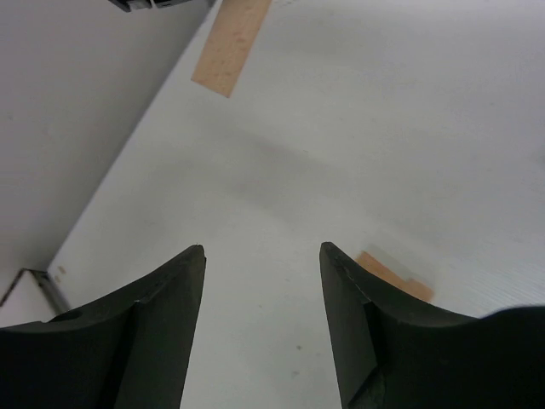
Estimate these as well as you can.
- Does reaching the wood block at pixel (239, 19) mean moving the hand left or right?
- left
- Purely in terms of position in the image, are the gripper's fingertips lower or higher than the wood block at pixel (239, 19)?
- lower
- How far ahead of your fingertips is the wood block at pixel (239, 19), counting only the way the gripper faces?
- about 12.0cm
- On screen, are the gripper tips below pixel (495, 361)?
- no
